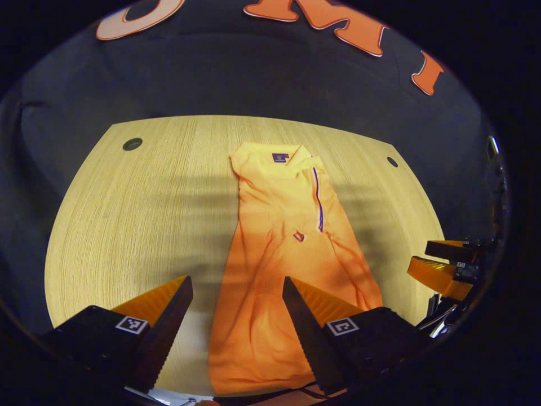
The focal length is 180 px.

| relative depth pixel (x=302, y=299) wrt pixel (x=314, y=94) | -31.7 centimetres |
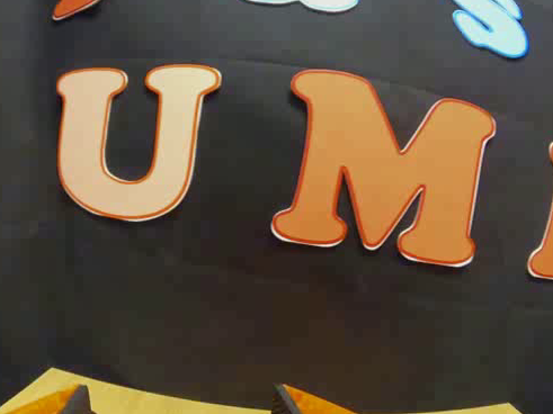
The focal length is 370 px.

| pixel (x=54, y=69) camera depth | 61.0 centimetres |
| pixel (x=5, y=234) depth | 54.6 centimetres |
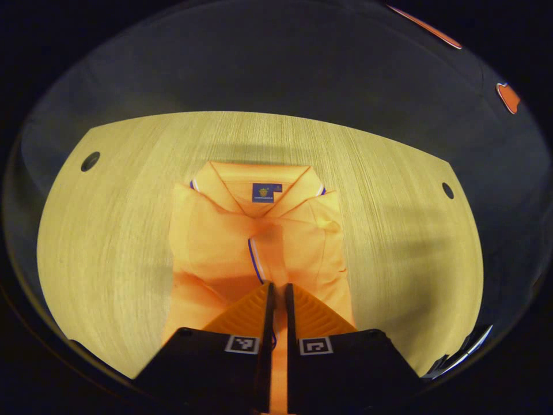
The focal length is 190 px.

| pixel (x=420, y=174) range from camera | 34.1 centimetres |
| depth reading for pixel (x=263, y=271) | 17.1 centimetres |
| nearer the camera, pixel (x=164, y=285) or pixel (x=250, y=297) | Pixel (x=250, y=297) |
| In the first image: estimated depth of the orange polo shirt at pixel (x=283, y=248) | 28.5 centimetres |
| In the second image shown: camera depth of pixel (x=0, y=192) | 54.4 centimetres |
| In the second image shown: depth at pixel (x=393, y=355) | 60.8 centimetres |
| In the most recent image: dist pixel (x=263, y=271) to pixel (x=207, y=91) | 36.7 centimetres |
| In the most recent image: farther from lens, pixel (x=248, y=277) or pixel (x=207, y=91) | Pixel (x=207, y=91) |
